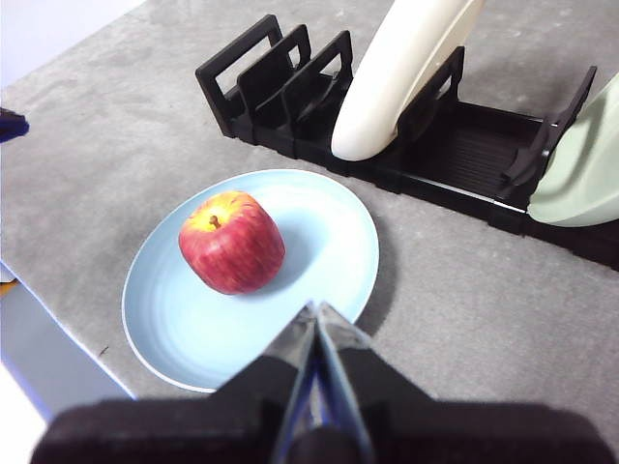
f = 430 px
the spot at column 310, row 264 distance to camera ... 13.5 in
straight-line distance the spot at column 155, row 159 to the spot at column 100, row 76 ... 10.1 in
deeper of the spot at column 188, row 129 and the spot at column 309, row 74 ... The spot at column 188, row 129
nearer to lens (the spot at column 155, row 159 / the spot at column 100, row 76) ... The spot at column 155, row 159
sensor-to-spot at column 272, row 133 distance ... 17.2 in
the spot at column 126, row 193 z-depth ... 18.0 in
